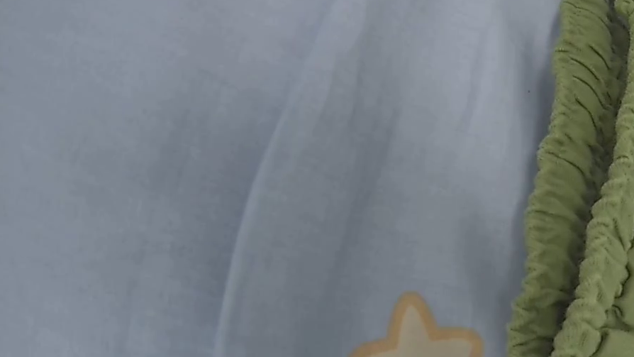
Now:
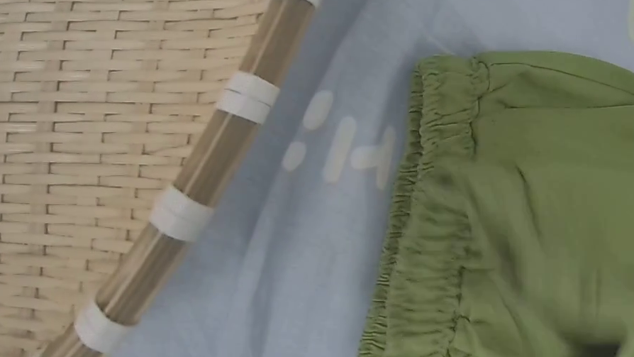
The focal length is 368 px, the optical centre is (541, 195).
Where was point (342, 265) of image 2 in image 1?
out of view
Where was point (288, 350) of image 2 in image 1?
out of view
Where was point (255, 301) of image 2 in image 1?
out of view
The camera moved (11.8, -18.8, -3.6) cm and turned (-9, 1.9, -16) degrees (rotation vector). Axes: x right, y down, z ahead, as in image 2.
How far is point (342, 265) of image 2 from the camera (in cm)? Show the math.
In image 1: out of view, so can't triangulate
Estimated depth ≈ 14.5 cm
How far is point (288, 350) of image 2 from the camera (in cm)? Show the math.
In image 1: out of view, so can't triangulate
Estimated depth ≈ 13.3 cm
